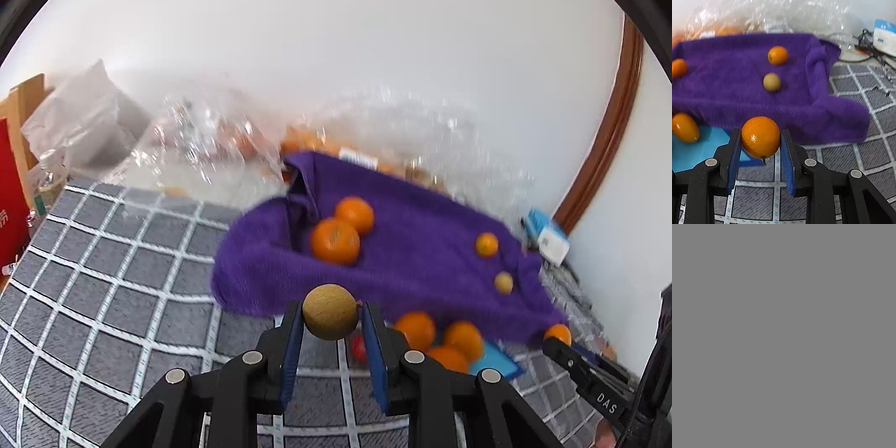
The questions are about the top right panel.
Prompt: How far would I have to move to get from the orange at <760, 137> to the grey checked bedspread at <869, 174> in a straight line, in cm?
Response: 11.8 centimeters

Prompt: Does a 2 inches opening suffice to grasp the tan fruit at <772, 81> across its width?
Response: Yes

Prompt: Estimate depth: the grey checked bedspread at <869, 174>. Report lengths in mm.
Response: It's about 108 millimeters away.

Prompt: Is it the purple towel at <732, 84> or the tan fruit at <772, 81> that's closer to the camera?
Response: Closer: the tan fruit

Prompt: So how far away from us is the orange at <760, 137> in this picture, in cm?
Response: Roughly 10.3 centimeters.

